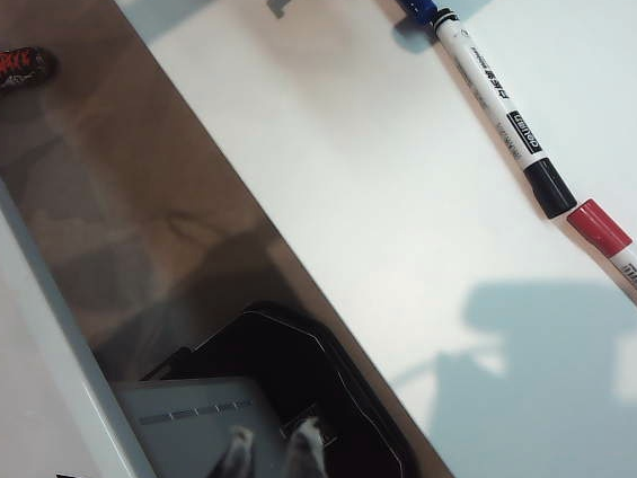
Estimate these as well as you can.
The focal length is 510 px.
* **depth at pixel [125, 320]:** 52 inches.
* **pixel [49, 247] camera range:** 56 inches.
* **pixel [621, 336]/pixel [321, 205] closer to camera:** Pixel [621, 336].
